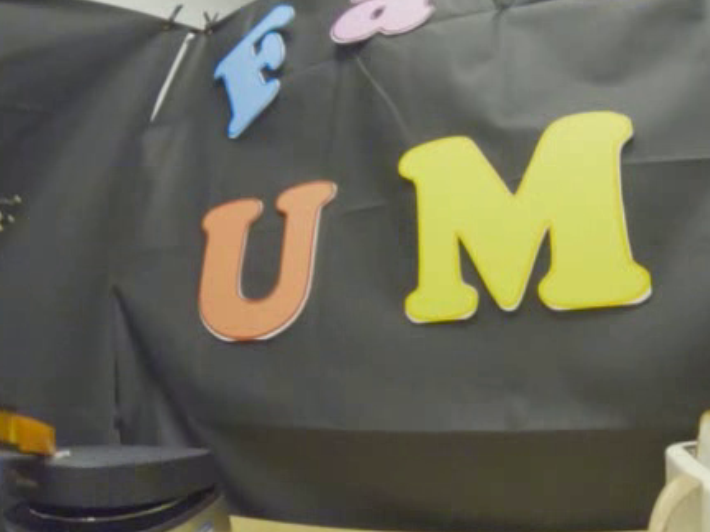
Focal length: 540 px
If you measured from the camera, would point 575,491 or point 158,422 be closer?
point 575,491
Check if point 406,112 is closer to camera than point 435,485. (Y/N)
N
Camera distance of point 350,74 (cm)?
94.2
checking depth order, point 126,163 or point 275,280 nearer the camera?
point 275,280
